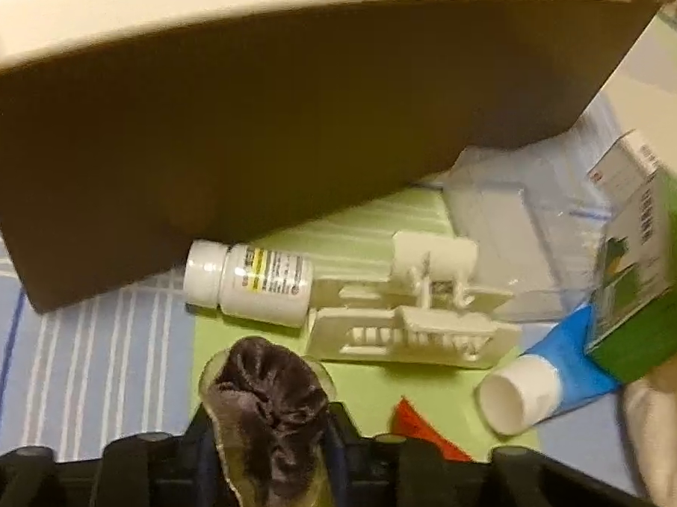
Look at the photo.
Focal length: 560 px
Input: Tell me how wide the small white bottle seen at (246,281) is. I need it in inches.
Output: 1.1
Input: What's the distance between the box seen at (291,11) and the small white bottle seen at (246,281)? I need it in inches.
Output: 3.9
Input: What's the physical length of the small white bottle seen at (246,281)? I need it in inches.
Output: 1.8
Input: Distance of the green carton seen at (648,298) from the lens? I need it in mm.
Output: 196
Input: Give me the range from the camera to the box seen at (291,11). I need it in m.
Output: 0.138
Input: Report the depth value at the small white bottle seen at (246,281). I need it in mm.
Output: 204
